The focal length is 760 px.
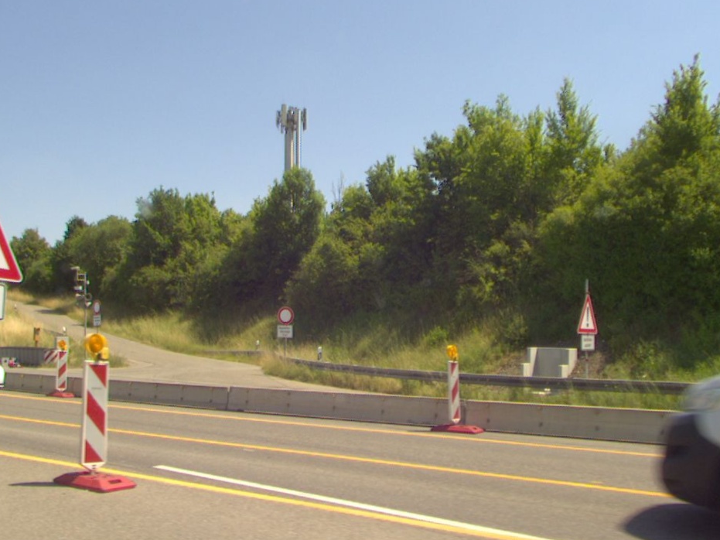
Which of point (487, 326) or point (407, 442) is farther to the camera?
point (487, 326)

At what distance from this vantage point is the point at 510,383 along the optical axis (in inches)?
860

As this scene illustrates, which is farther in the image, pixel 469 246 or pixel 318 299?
pixel 318 299

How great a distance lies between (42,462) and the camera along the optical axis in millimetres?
9234

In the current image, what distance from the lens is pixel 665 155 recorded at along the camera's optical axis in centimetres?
2908

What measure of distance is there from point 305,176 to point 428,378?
3179 centimetres

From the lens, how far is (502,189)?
3407 cm

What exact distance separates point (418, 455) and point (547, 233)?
2040 centimetres

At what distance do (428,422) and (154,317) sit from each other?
5191cm

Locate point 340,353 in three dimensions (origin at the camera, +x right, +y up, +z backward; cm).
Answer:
(-88, -365, -3418)

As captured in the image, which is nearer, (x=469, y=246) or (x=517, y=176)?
(x=517, y=176)

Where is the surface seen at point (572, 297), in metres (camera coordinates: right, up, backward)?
(7.69, -1.00, -28.06)

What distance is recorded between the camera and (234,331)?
5202cm

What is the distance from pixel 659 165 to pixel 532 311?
6.49 m

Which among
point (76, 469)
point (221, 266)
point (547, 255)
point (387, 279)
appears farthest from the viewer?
point (221, 266)

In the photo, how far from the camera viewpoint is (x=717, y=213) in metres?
25.3

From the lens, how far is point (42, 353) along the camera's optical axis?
39.4m

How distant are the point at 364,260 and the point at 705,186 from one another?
63.0ft

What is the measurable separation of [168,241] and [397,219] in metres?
32.6

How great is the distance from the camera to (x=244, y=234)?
57.9m

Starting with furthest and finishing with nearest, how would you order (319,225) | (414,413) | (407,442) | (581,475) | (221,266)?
(221,266) → (319,225) → (414,413) → (407,442) → (581,475)

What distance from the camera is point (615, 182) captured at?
2840cm

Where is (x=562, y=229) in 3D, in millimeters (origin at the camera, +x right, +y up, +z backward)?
(7626, 1430, -29381)
